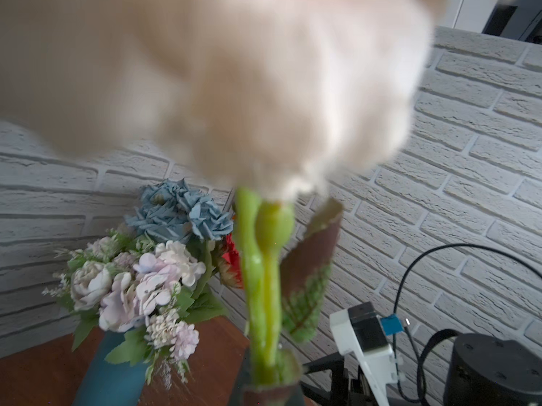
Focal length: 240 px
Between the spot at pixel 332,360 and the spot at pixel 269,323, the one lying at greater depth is the spot at pixel 332,360.
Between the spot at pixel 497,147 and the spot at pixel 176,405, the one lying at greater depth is the spot at pixel 497,147.
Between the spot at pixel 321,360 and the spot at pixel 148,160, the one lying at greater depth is the spot at pixel 148,160.
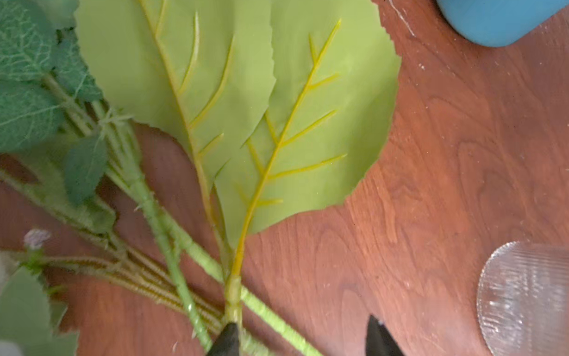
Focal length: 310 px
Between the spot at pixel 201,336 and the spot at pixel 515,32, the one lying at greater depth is the spot at pixel 515,32.
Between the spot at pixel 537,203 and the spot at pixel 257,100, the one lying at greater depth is the spot at pixel 537,203.
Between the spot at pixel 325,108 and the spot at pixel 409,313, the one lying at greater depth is the spot at pixel 409,313.
